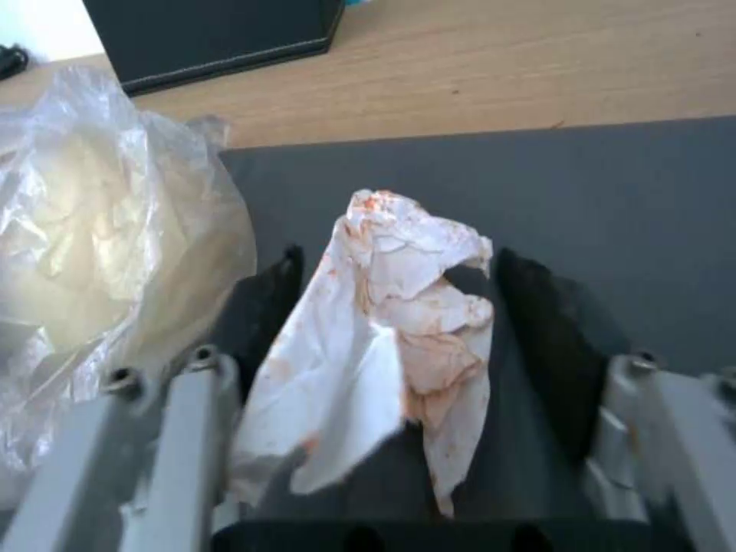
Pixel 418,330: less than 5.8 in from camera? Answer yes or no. Yes
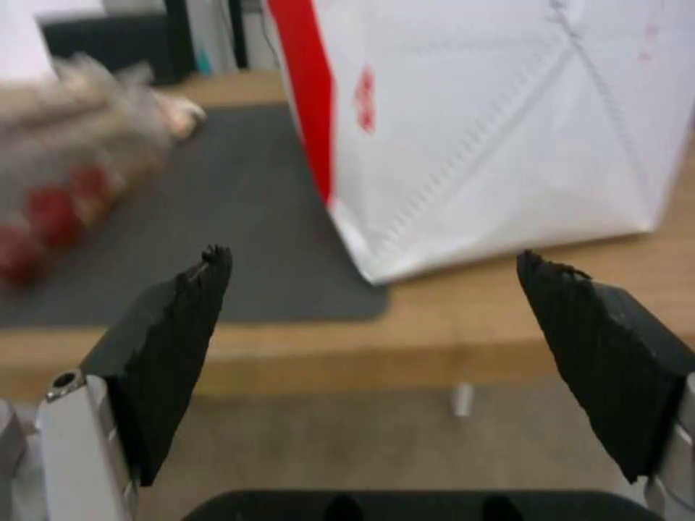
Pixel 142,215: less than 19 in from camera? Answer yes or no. Yes
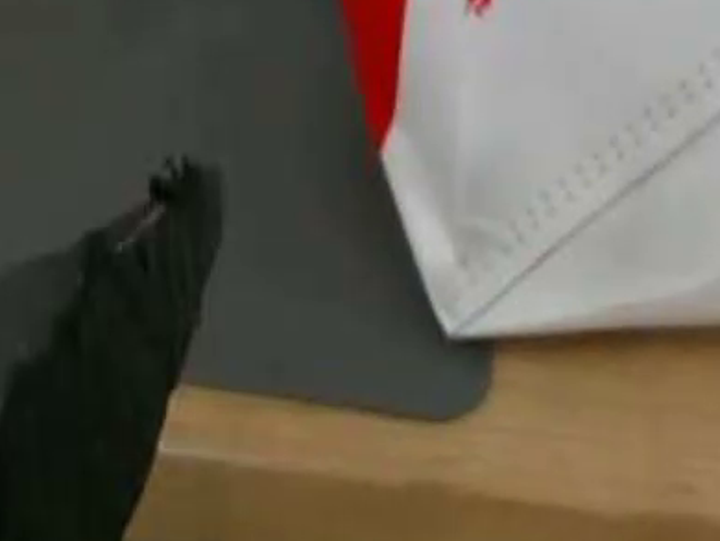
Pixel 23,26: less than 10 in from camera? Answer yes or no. No
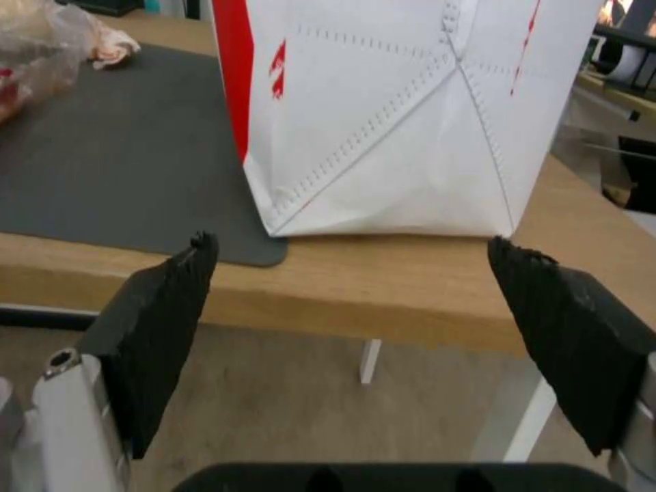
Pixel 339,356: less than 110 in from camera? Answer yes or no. Yes
